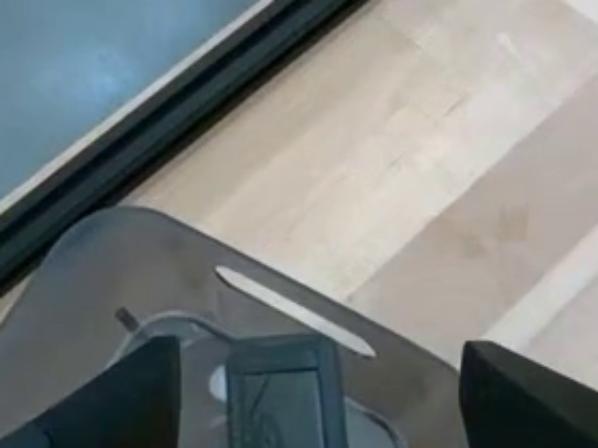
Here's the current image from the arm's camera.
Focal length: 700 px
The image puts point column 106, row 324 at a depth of 280 mm.
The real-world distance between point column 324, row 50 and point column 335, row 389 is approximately 194 mm.
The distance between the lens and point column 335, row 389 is 186 mm.
